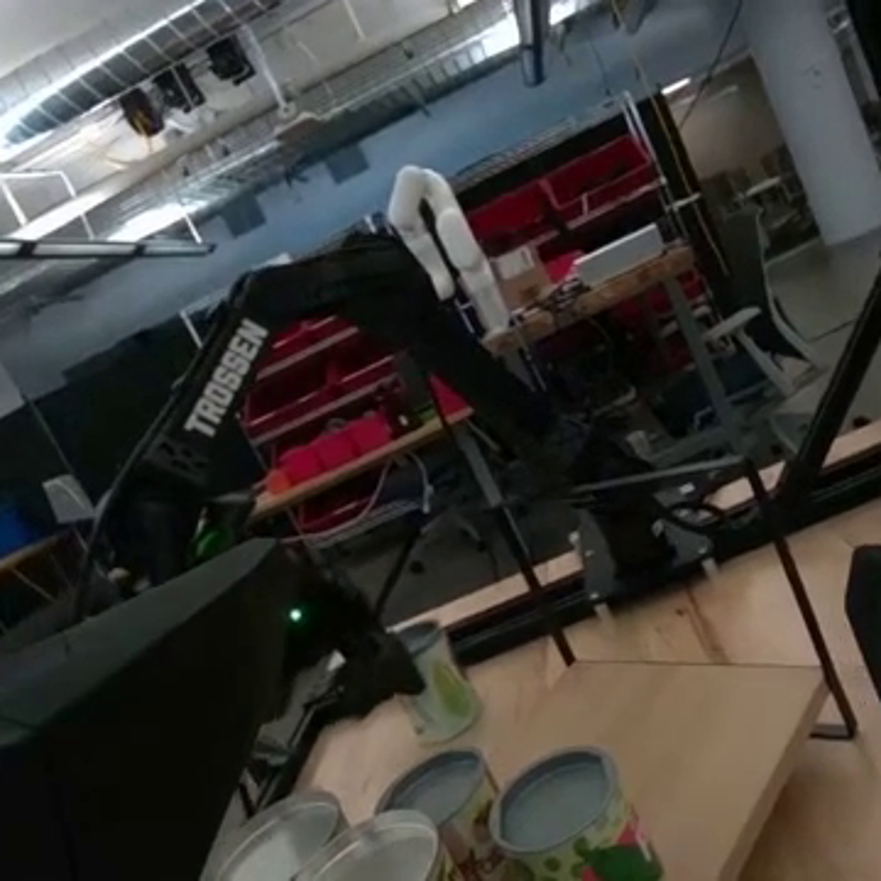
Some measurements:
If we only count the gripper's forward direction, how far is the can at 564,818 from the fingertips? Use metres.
0.187 m
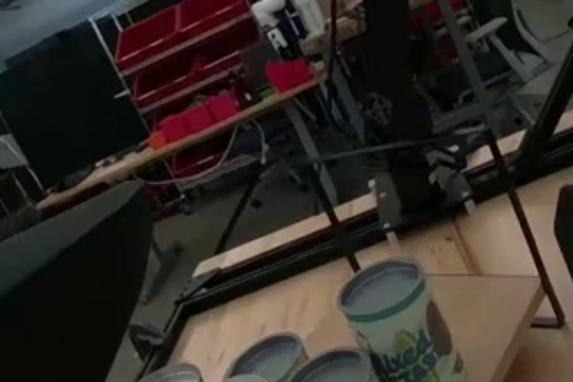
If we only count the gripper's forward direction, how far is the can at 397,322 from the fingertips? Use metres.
0.209 m
